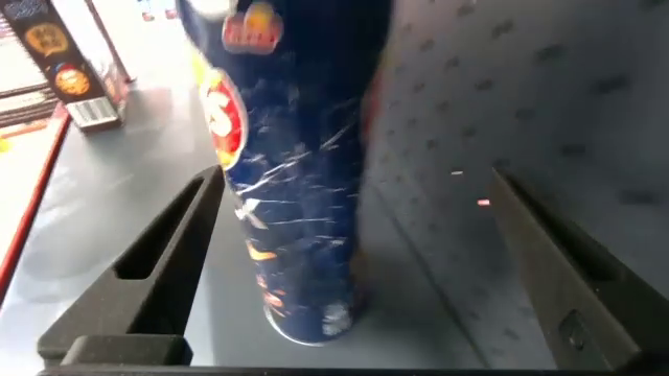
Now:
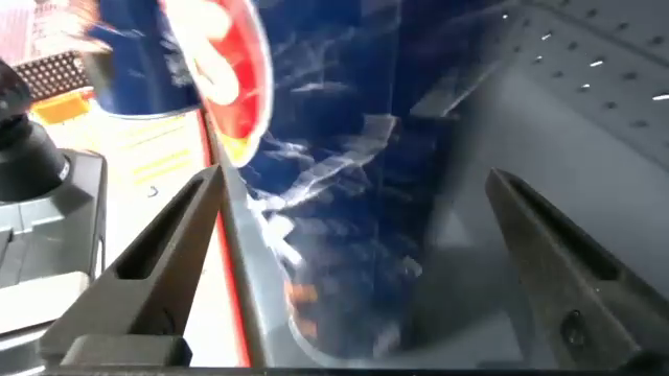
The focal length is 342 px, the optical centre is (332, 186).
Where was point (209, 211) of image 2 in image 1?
on the gripper
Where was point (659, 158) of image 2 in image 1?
[429, 257]
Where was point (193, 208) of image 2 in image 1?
on the gripper
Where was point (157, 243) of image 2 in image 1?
on the gripper
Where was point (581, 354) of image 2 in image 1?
on the gripper
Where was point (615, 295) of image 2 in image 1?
on the gripper
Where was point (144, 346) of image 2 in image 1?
on the gripper
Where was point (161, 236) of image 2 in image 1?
on the gripper
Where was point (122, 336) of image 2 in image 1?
on the gripper
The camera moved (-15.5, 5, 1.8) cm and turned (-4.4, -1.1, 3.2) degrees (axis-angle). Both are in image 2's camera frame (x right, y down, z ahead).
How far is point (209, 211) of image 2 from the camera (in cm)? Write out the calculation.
Match in image 1: it moves with the camera, so can't triangulate
Estimated depth: about 10.8 cm
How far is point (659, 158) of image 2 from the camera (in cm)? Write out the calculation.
Match in image 1: (429, 257)
Lens distortion: small
With the camera's turn undone = (429, 257) rotated by (4.4, 1.1, -3.2) degrees = (438, 225)
Shift in x = 438 - 659 = -221 px
Pixels from centre = 438 - 332 = 106 px
Depth = (focal length * move right - pixels from centre * move ahead) / shift = (342 * (-15.5) - 106 * 1.8) / (-221) = (-5301 - 190.8) / (-221) = -5491.8 / (-221) = 24.8 cm
